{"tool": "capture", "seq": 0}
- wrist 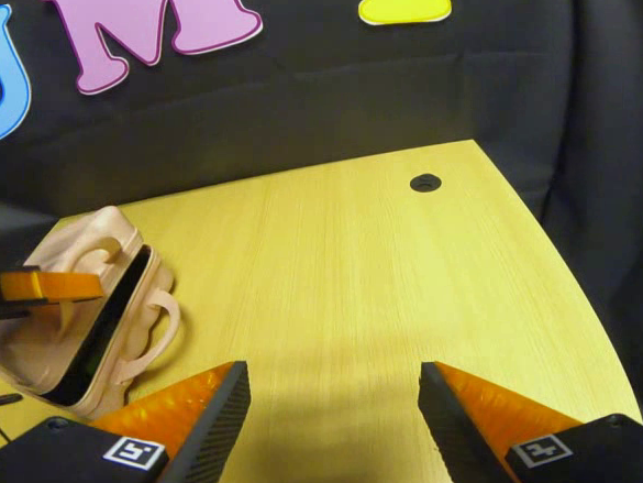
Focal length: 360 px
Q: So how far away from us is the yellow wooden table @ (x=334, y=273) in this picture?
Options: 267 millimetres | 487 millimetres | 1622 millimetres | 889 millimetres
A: 487 millimetres
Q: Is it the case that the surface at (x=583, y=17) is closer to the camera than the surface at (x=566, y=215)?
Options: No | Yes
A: Yes
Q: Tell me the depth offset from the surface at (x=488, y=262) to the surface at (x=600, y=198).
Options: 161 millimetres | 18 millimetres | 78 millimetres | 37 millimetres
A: 161 millimetres
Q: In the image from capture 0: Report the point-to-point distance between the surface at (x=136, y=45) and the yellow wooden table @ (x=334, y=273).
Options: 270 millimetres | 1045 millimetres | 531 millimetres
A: 531 millimetres
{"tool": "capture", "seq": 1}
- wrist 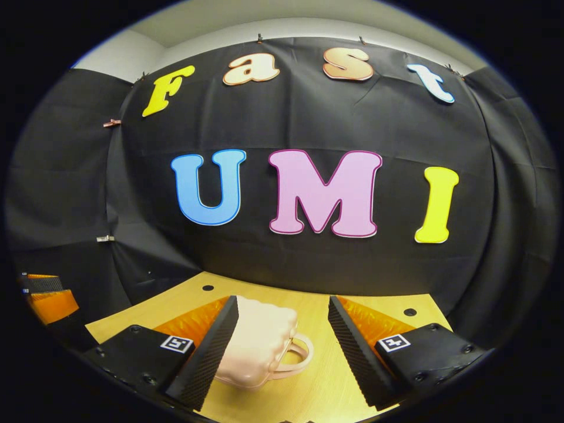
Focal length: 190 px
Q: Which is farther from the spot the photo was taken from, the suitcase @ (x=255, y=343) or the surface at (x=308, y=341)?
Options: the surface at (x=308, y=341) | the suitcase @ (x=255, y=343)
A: the surface at (x=308, y=341)
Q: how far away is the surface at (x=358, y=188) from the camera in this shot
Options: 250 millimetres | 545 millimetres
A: 545 millimetres
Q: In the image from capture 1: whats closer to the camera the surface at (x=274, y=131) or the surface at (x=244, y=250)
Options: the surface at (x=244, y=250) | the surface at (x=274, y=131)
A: the surface at (x=274, y=131)
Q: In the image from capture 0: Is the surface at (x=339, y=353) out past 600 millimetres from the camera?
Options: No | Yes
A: No
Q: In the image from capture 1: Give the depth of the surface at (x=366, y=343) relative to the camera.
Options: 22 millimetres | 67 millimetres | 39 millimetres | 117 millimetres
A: 67 millimetres
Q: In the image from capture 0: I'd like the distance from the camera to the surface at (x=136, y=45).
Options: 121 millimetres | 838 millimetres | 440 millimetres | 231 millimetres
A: 440 millimetres
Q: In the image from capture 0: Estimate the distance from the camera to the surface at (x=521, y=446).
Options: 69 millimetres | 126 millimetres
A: 69 millimetres
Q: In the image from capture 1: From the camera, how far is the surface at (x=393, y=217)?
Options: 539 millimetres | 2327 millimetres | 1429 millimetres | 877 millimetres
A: 539 millimetres
